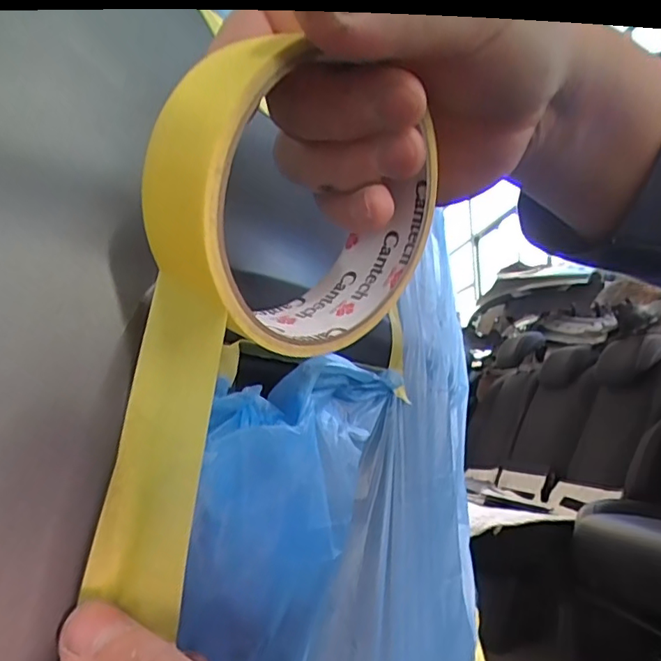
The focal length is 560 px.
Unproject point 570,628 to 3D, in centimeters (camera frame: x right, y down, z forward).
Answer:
(57.5, 71.6, 133.6)

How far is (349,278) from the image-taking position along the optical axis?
194 millimetres

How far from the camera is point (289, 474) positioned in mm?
164

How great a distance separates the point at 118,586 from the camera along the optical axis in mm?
158

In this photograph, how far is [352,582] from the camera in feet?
0.830

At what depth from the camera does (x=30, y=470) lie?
147 millimetres

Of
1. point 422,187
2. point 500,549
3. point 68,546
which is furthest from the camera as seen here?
point 500,549

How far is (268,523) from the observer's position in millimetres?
164

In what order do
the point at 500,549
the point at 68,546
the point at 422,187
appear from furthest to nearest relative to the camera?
1. the point at 500,549
2. the point at 422,187
3. the point at 68,546

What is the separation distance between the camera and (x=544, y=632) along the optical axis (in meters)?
1.343

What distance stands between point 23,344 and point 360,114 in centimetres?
11.3

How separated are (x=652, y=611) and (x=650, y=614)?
0.012 metres

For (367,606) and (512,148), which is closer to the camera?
(512,148)

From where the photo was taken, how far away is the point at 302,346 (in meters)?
0.161

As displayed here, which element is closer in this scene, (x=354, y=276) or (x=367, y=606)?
(x=354, y=276)

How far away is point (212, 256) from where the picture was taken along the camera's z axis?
131mm

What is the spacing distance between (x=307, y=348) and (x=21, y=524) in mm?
88

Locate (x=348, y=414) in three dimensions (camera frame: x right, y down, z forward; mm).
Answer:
(9, 40, 266)

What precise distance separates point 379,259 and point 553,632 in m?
1.468

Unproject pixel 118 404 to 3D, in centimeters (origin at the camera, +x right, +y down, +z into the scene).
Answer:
(-6.1, 2.1, 16.0)

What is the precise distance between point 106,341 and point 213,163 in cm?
6.6

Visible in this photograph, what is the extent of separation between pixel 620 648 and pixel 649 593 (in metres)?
0.287
